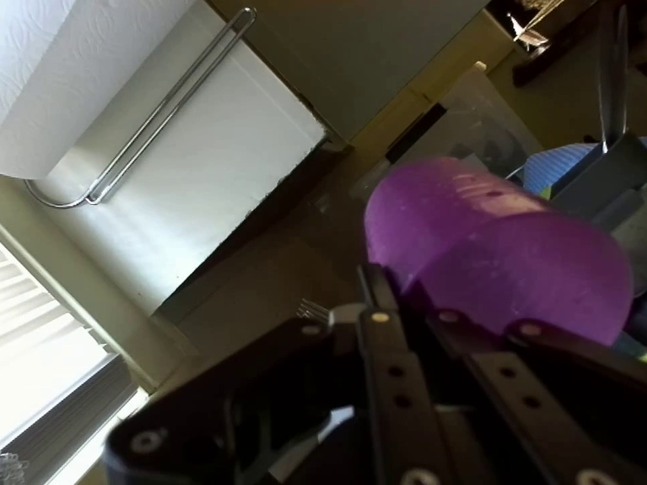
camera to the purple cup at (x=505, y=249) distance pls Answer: 13.7 cm
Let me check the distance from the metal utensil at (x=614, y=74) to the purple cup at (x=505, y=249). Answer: 37.3 cm
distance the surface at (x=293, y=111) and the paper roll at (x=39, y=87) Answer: 24.8 cm
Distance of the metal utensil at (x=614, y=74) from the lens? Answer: 42.5 cm
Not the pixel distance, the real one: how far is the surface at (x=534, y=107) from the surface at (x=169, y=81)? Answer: 118.0 cm
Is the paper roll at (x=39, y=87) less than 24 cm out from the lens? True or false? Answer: False
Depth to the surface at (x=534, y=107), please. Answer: 142.4 cm
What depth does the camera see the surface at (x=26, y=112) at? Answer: 44.4 cm
